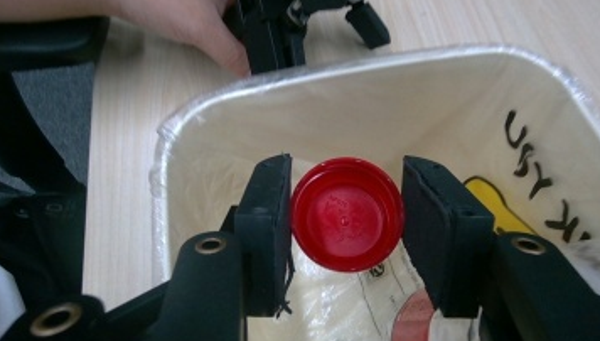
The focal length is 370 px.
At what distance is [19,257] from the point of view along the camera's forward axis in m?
0.296

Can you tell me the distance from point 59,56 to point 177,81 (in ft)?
0.272

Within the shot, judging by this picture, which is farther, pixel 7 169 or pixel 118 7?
pixel 7 169

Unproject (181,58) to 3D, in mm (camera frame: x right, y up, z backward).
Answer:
(-102, 97, -317)

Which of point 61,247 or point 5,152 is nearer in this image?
point 61,247

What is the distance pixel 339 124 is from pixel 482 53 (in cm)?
6.5

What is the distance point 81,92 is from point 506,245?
1204 mm

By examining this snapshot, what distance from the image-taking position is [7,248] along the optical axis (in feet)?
0.978

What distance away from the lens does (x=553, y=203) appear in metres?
0.151

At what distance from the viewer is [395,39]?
0.329 m

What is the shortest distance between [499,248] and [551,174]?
109mm

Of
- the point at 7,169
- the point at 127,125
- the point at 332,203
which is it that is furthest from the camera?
the point at 7,169

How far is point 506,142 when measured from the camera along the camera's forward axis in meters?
0.169

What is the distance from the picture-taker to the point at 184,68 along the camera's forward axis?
12.34 inches

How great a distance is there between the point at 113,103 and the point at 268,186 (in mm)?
266

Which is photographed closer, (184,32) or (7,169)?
(184,32)

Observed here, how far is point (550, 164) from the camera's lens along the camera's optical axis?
5.89 inches

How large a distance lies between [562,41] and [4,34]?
1.487 feet

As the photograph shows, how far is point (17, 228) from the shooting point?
1.035 feet

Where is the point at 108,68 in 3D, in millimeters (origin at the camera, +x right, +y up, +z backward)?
(-162, 87, -313)

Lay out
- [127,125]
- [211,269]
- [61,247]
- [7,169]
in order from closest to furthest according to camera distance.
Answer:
[211,269] → [127,125] → [61,247] → [7,169]

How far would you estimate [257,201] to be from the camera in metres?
0.078

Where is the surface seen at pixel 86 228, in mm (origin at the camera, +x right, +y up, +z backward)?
(-149, -41, -263)
